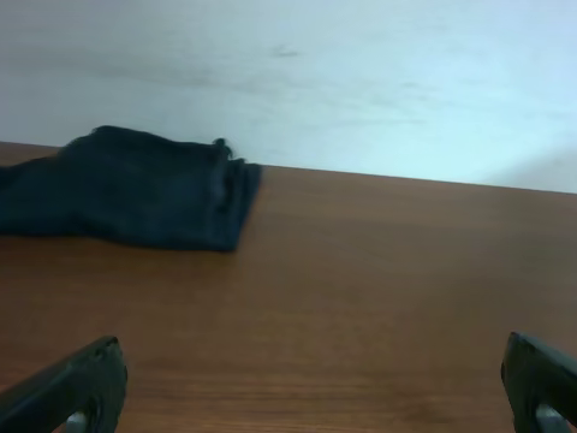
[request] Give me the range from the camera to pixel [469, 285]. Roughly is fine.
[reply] 399 millimetres
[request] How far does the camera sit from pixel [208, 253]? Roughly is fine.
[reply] 422 millimetres
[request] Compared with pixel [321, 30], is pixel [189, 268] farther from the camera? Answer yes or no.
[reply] No
